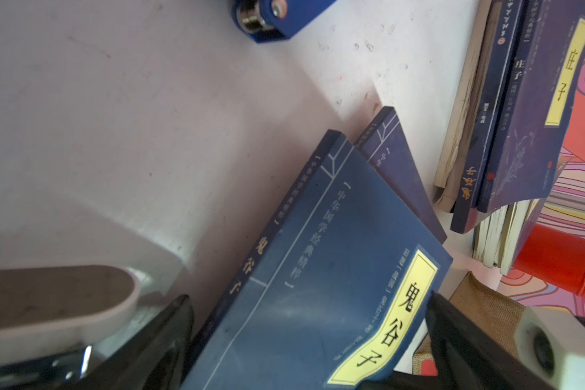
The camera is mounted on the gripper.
finger-to-navy softcover book at 382,144 gap:
9.1 cm
